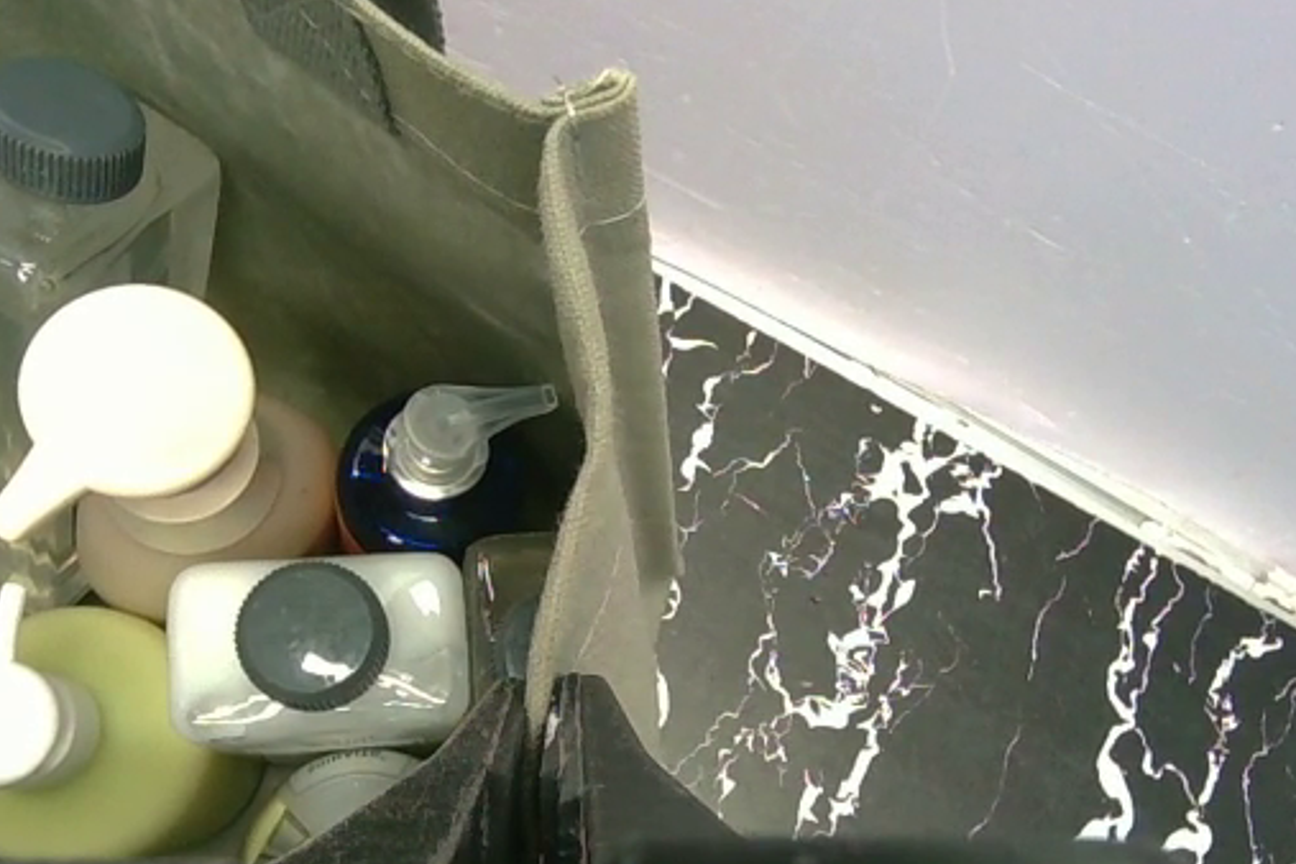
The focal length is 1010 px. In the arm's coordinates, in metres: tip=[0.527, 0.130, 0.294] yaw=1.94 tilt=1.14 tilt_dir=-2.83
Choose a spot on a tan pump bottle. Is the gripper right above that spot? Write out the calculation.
Tan pump bottle: pixel (162, 481)
Where the gripper would land: (542, 692)
Gap right in the image ≈ -0.074 m
Gap up in the image ≈ 0.053 m
Image right, in the arm's axes = (cos(yaw), sin(yaw)) = (cos(1.94), sin(1.94)) = (-0.361, 0.933)
Image up, in the arm's axes = (-sin(yaw), cos(yaw)) = (-0.933, -0.361)
Move = gap right × image right + gap up × image up = -0.074 × (-0.361, 0.933) + 0.053 × (-0.933, -0.361) = (-0.023, -0.088) m
Goal = tip + move = (0.527, 0.130) + (-0.023, -0.088) = (0.504, 0.042) m
Length of the move = √((-0.023)² + (-0.088)²) = 0.091 m
Lined up (within 0.02 m)? 0.091 ≥ 0.02, so no
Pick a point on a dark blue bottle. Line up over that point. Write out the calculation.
Dark blue bottle: pixel (405, 481)
Where the gripper would land: (542, 692)
Gap right in the image ≈ -0.026 m
Gap up in the image ≈ 0.072 m
Image right, in the arm's axes = (cos(yaw), sin(yaw)) = (cos(1.94), sin(1.94)) = (-0.361, 0.933)
Image up, in the arm's axes = (-sin(yaw), cos(yaw)) = (-0.933, -0.361)
Move = gap right × image right + gap up × image up = -0.026 × (-0.361, 0.933) + 0.072 × (-0.933, -0.361) = (-0.058, -0.050) m
Goal = tip + move = (0.527, 0.130) + (-0.058, -0.050) = (0.469, 0.080) m
Length of the move = √((-0.058)² + (-0.050)²) = 0.077 m
Already lined up (within 0.02 m)? 0.077 ≥ 0.02, so no
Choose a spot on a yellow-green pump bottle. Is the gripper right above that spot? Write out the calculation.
Yellow-green pump bottle: pixel (88, 724)
Where the gripper would land: (542, 692)
Gap right in the image ≈ -0.104 m
Gap up in the image ≈ 0.009 m (measured parallel to the ground, though from here the point appears below the landing spot)
Image right, in the arm's axes = (cos(yaw), sin(yaw)) = (cos(1.94), sin(1.94)) = (-0.361, 0.933)
Image up, in the arm's axes = (-sin(yaw), cos(yaw)) = (-0.933, -0.361)
Move = gap right × image right + gap up × image up = -0.104 × (-0.361, 0.933) + 0.009 × (-0.933, -0.361) = (0.029, -0.100) m
Goal = tip + move = (0.527, 0.130) + (0.029, -0.100) = (0.556, 0.030) m
Length of the move = √(0.029² + (-0.100)²) = 0.104 m
Lined up (within 0.02 m)? 0.104 ≥ 0.02, so no
